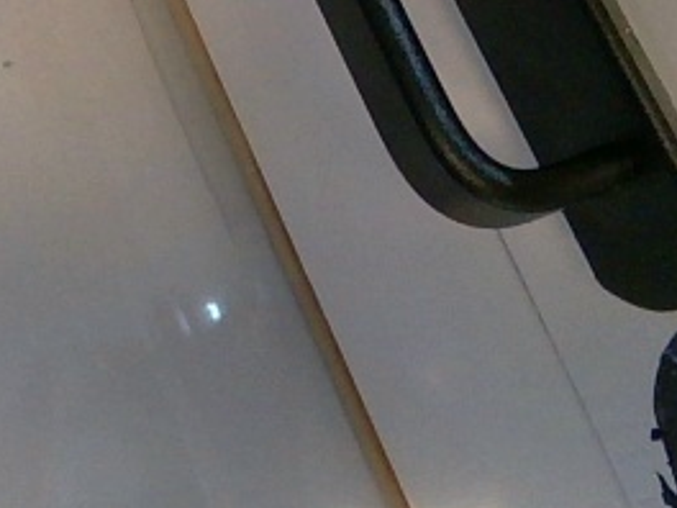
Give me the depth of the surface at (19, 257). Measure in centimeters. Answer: Approximately 29.8 cm.
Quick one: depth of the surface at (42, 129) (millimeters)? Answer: 307 mm from the camera.
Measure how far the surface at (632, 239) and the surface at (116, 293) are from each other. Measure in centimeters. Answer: Just about 17.5 cm.
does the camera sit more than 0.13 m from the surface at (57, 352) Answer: yes
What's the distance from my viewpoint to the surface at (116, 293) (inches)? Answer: The camera is 12.1 in from the surface at (116, 293).
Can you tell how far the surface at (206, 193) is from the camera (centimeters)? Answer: Estimated at 32.4 cm.
